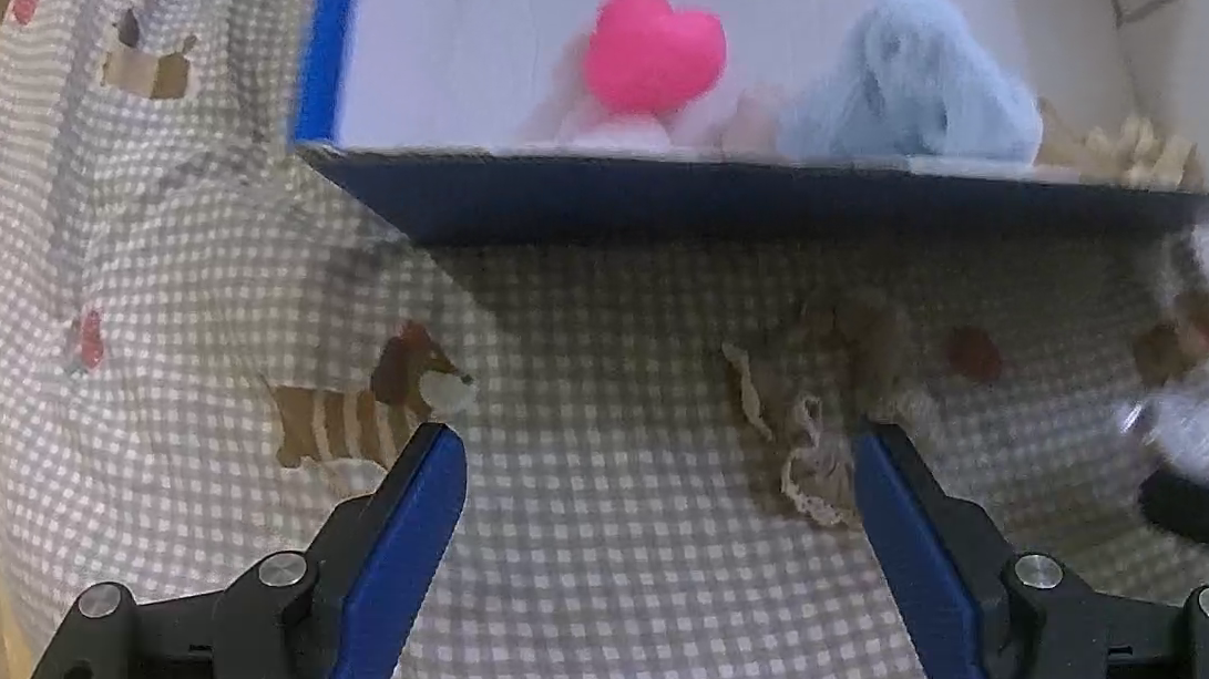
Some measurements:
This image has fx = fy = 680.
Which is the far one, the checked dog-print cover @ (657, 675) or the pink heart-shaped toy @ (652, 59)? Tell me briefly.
Farther: the pink heart-shaped toy
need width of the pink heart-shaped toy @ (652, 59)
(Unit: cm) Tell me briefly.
My estimate is 4.5 cm.
